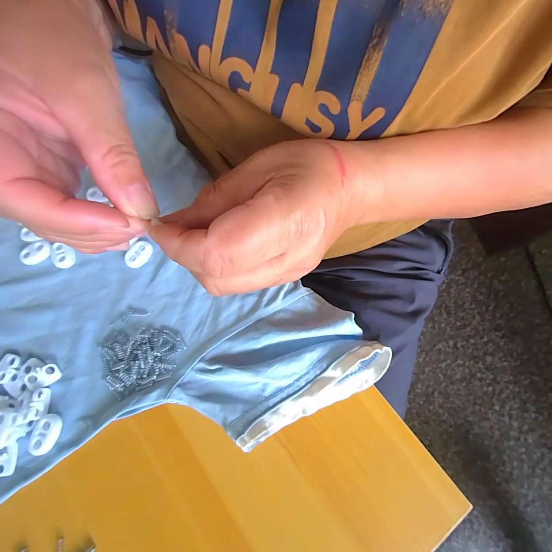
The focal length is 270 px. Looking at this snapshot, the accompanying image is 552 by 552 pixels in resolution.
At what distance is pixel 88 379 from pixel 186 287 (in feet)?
0.286

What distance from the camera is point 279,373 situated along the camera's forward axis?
174 mm

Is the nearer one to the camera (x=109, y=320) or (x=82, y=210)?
(x=82, y=210)

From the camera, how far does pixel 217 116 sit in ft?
0.627

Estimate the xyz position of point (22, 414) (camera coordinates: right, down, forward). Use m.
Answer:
(-0.161, 0.088, 0.171)

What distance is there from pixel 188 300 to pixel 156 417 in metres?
0.080

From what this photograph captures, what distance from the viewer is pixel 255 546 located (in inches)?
6.18

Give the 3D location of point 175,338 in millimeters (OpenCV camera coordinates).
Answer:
(-70, 44, 189)

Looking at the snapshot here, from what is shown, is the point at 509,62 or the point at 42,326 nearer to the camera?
the point at 509,62

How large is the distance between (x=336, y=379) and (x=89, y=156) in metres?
0.178

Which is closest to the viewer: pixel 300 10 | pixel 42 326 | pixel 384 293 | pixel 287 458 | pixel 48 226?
pixel 48 226

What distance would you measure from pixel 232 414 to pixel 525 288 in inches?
37.22

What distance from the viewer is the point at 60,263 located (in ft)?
0.657

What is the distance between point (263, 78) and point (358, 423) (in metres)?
0.218

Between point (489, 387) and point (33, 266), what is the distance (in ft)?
3.054

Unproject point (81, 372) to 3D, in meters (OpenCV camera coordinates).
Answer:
(-0.131, 0.065, 0.182)

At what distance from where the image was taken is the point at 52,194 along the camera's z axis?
0.334 ft

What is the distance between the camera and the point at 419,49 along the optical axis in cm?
12.1

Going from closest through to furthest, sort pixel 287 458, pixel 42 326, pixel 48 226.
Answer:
pixel 48 226 < pixel 287 458 < pixel 42 326

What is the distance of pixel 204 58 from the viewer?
150 millimetres

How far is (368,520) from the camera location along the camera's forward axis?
0.529ft

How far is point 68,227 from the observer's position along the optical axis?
0.348ft

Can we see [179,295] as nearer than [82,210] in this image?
No
